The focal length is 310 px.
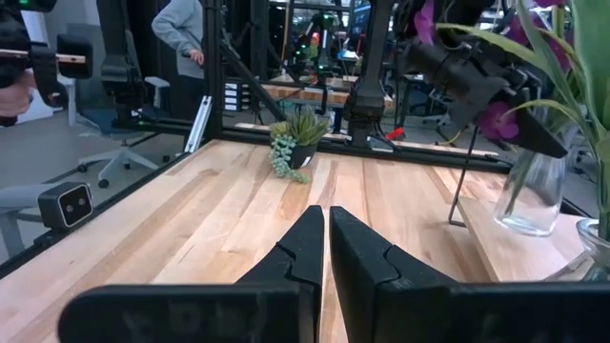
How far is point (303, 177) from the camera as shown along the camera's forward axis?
23.52 inches

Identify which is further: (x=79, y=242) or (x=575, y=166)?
(x=575, y=166)

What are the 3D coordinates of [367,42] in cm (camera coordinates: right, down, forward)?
(13.5, -26.5, 64.4)

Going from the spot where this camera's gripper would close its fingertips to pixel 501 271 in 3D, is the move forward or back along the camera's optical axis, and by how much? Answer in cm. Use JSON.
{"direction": "forward", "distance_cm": 20.7}

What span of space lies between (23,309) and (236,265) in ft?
0.64

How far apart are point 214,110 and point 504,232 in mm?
639

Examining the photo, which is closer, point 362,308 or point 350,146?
point 362,308

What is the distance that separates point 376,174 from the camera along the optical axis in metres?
0.65

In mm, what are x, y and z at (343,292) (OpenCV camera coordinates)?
(11, 34, 84)

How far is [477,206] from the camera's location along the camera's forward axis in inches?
17.68

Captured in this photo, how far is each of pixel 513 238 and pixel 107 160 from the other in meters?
2.86

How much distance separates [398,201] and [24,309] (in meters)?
0.50

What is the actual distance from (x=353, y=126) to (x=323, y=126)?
4.67 inches

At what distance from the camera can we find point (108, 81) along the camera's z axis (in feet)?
2.47

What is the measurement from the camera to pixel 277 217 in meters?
0.46

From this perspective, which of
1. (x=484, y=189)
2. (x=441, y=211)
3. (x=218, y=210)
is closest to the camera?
(x=218, y=210)

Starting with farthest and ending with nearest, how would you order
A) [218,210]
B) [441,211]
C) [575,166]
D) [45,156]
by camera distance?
[575,166] > [45,156] > [441,211] > [218,210]

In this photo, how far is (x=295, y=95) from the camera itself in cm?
171.5

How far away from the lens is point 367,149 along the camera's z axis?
2.447 ft

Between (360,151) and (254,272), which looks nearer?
(254,272)

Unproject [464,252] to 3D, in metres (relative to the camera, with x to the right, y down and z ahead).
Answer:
(0.217, 0.113, 0.412)

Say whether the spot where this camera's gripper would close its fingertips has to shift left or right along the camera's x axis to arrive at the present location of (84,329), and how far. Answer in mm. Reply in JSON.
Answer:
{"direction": "left", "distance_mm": 35}

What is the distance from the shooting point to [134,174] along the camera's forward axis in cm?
237.6

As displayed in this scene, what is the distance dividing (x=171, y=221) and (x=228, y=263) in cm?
12.3

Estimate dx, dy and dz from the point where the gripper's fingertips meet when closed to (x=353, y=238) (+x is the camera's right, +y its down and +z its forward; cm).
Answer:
(0.2, -0.1, -3.1)

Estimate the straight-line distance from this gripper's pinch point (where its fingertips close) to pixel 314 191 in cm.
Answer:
44.5

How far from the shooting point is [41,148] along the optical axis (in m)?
2.85
